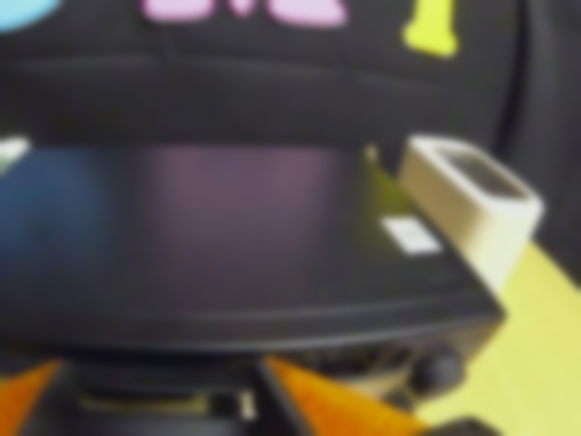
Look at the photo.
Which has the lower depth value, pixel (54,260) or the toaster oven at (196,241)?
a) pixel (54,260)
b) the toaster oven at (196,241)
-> a
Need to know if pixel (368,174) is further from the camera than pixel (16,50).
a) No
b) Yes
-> a
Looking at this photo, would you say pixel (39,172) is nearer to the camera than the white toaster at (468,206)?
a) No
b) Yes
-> b
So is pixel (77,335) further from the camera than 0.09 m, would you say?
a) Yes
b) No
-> a
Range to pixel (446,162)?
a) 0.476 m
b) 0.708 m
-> a
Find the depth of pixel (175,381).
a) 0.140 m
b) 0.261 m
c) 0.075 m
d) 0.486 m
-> a
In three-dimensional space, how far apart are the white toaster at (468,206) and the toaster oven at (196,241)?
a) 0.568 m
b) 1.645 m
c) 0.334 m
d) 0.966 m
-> c
